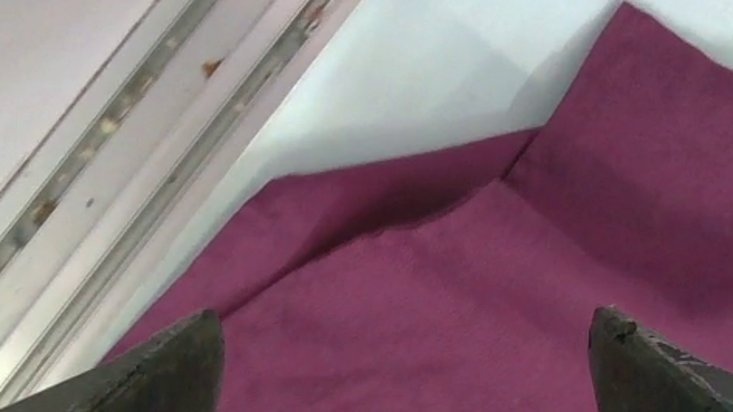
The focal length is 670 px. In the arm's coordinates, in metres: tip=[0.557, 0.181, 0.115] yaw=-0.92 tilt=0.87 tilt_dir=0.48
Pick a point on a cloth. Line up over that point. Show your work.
Cloth: at (406, 279)
Where the gripper would land: (363, 291)
Error right in the image ≈ 0.015 m
Error up in the image ≈ 0.003 m
Image right, in the arm's axes = (cos(yaw), sin(yaw)) = (cos(-0.92), sin(-0.92)) = (0.606, -0.796)
Image up, in the arm's axes = (-sin(yaw), cos(yaw)) = (0.796, 0.606)
Move = error right × image right + error up × image up = 0.015 × (0.606, -0.796) + 0.003 × (0.796, 0.606) = (0.011, -0.010) m
Goal = tip + move = (0.557, 0.181) + (0.011, -0.010) = (0.568, 0.171) m
Distance to move = √(0.011² + (-0.010)²) = 0.015 m
Lined up before moving (within 0.02 m)? 0.015 < 0.02, so yes
